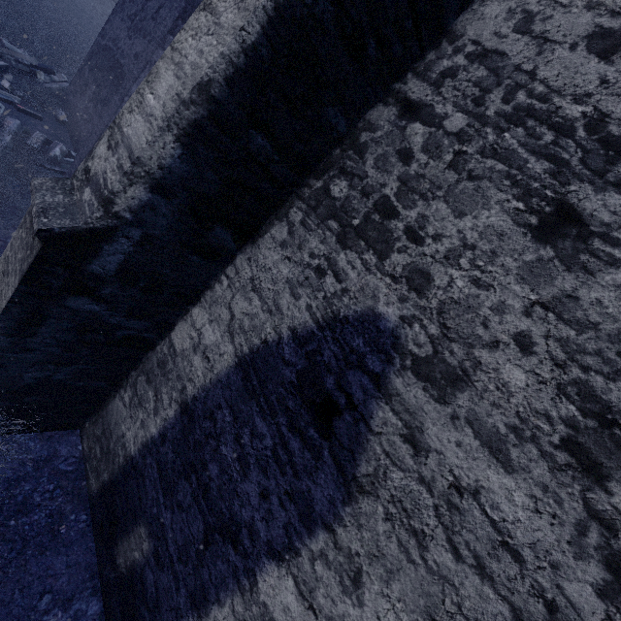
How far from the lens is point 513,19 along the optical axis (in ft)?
6.19

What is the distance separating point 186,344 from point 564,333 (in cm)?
267

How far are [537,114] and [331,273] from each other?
4.73 ft

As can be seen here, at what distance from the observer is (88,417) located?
3.37m

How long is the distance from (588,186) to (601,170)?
0.30ft

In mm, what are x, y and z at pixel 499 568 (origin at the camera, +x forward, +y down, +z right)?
(1367, 1134, 831)

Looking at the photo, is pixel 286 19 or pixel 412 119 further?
pixel 412 119

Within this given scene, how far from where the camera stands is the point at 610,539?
3.99 feet

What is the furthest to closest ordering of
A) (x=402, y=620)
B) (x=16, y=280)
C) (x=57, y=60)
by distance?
(x=57, y=60) > (x=16, y=280) > (x=402, y=620)

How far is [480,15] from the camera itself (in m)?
2.01

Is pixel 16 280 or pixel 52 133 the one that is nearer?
pixel 16 280

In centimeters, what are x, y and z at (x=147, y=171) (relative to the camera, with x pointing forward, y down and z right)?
(188, -85, -99)

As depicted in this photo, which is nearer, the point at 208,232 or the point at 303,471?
the point at 303,471

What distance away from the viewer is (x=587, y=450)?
1.30 metres

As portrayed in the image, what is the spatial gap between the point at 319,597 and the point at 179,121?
2792 mm

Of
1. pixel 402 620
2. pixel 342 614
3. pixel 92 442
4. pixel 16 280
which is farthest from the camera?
pixel 92 442

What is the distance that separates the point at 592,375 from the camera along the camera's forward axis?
135cm

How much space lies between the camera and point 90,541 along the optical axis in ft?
9.33

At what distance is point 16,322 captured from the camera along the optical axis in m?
2.17

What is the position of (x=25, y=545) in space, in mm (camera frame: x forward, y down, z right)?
(2531, 1918, -2322)

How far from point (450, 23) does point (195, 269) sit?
8.36 ft

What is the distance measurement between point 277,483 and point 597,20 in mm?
3199

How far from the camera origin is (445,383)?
1.64 meters
